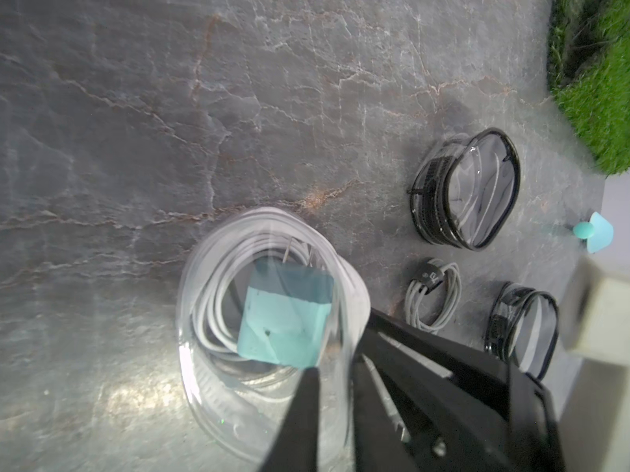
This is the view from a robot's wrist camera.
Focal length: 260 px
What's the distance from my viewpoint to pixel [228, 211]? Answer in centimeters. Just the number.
14.7
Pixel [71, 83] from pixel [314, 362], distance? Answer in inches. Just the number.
5.8
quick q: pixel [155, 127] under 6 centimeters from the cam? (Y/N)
N
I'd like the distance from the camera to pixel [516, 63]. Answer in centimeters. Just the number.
29.0
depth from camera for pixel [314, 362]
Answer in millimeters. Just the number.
118
